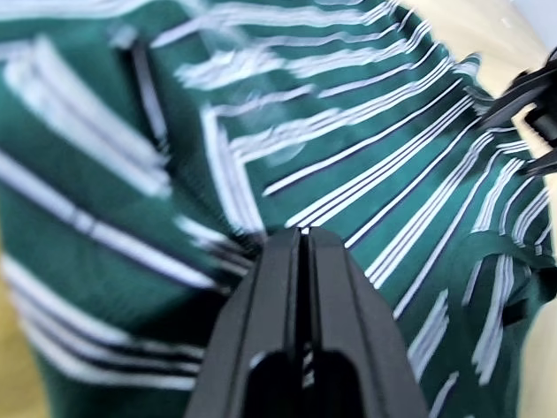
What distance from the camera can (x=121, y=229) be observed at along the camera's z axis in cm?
7.3

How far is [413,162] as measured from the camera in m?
0.153

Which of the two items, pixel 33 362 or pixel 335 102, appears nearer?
pixel 33 362

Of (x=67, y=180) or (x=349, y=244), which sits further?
(x=349, y=244)

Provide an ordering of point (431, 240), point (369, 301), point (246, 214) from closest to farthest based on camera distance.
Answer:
point (369, 301) < point (246, 214) < point (431, 240)

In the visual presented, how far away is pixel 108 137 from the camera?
0.079 metres

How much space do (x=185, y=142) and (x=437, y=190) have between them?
0.447 ft

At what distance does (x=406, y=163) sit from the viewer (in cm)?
14.9

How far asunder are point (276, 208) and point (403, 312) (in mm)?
68

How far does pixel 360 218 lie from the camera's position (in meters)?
0.119

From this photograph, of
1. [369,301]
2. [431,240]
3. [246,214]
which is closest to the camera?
[369,301]

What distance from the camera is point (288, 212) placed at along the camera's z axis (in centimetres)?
10.2

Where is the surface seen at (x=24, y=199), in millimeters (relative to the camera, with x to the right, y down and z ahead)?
(-61, -2, 65)

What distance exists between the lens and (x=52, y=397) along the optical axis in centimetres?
6.1

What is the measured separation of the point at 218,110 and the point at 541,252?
0.838ft

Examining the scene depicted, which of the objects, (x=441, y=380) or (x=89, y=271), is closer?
(x=89, y=271)

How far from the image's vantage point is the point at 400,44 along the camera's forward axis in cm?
24.4

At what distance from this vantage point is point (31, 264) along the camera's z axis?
0.204 ft

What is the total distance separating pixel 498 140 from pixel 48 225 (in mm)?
317

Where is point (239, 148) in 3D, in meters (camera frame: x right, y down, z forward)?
(-0.015, -0.023, 0.102)

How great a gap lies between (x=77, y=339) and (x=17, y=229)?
2.9cm

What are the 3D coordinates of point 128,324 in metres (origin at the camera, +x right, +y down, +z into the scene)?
(-0.037, 0.029, 0.066)
